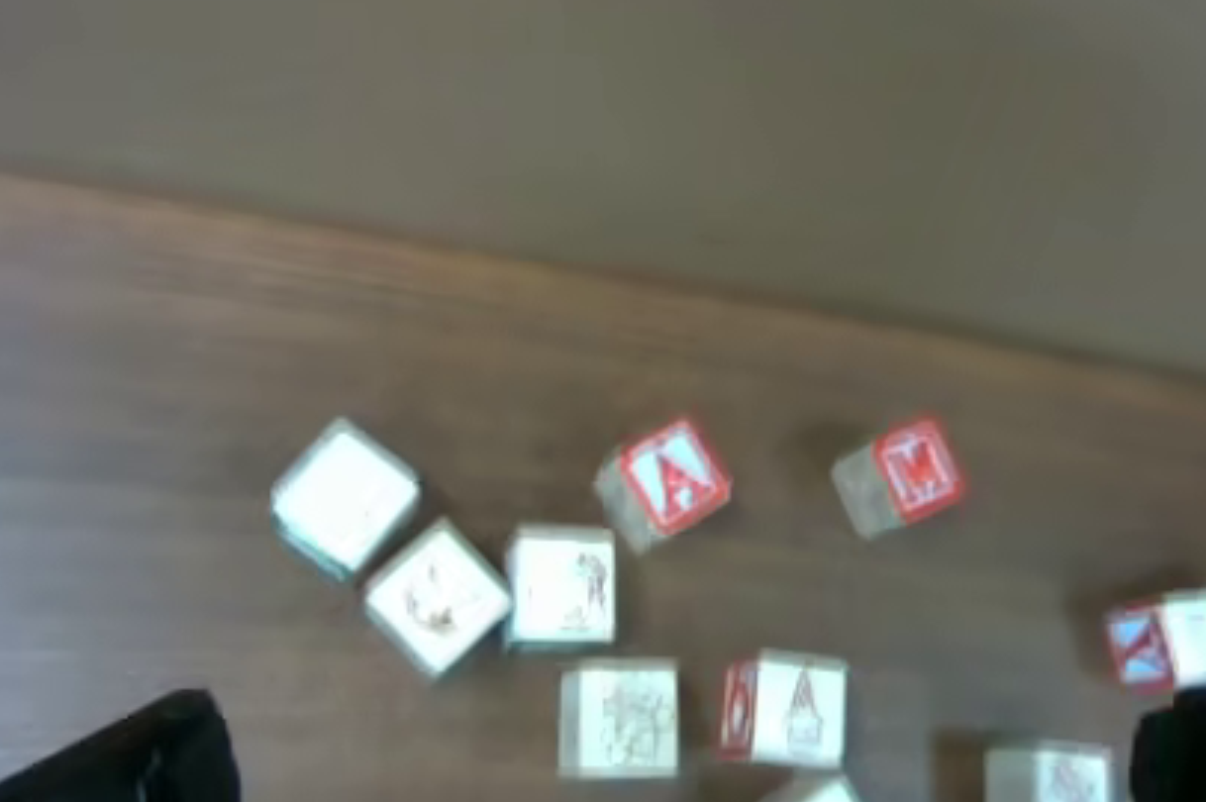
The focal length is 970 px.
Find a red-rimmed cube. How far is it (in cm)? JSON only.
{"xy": [898, 482], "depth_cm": 33.7}
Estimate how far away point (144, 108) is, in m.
0.28
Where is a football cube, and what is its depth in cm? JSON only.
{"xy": [788, 690], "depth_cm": 29.9}
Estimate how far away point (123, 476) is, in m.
0.29
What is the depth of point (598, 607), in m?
0.29
